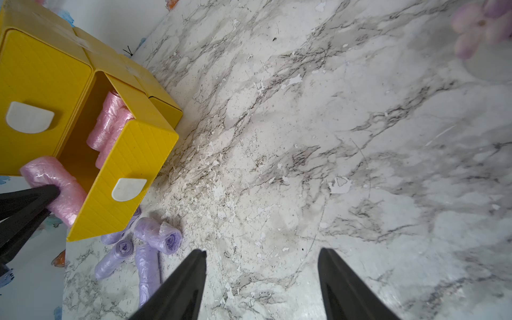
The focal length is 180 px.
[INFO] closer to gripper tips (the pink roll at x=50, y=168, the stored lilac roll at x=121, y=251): pink roll
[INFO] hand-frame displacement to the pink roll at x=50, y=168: 27.2 cm left / 2.7 cm down / 13.9 cm forward
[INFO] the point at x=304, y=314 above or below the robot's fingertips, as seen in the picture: below
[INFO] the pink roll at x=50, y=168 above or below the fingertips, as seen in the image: above
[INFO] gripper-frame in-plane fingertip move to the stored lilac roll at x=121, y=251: 28.2 cm left / 23.7 cm down
